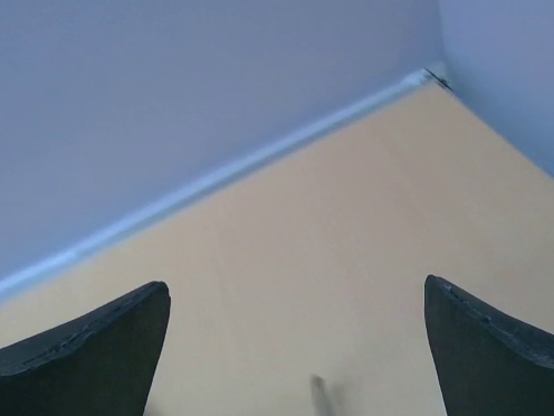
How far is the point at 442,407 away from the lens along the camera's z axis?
0.300 meters

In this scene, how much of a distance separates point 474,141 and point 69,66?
0.414m

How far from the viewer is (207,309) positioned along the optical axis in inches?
17.07

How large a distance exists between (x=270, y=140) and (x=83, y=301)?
29.1cm

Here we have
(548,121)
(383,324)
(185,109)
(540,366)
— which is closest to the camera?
(540,366)

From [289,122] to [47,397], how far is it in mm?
505

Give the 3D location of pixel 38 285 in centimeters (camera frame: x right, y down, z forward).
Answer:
(-29.0, 9.5, 55.2)

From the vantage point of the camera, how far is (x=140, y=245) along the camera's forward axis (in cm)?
53.1

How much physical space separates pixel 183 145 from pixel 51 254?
9.02 inches

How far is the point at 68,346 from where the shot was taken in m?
0.093

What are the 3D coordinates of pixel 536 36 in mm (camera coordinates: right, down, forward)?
(235, -156, 389)

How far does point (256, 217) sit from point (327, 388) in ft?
0.695

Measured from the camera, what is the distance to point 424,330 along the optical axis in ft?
1.116

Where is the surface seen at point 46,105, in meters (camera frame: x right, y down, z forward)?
(-0.234, -0.103, 0.471)

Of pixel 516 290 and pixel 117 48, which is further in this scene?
pixel 117 48

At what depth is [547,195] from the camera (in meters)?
0.379

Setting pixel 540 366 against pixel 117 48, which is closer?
pixel 540 366

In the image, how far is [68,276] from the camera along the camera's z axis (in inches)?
21.33

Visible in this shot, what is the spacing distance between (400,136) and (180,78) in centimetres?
25.0

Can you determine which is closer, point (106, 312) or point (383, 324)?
point (106, 312)

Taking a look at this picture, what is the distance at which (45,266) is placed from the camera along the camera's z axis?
1.912 ft

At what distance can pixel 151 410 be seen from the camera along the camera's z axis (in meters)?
0.383

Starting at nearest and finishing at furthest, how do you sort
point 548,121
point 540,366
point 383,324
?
point 540,366 → point 383,324 → point 548,121
